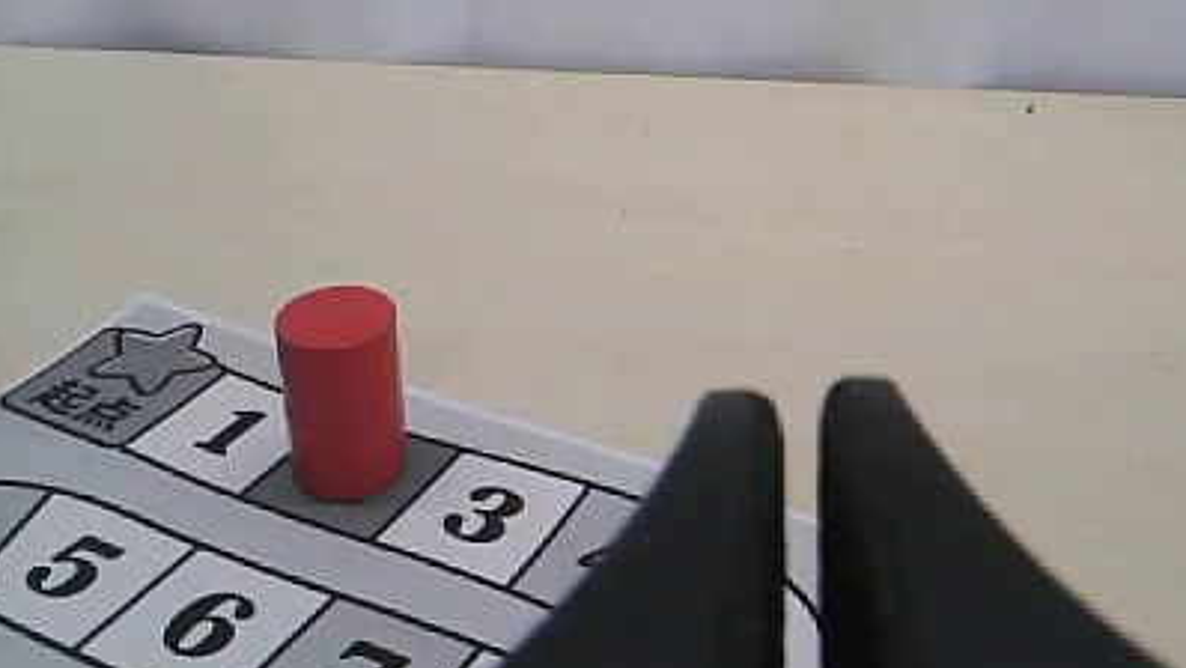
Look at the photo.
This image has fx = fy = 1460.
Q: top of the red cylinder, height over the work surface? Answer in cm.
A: 5.5
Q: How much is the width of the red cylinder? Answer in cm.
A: 3.2
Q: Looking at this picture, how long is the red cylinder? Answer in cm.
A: 6.4
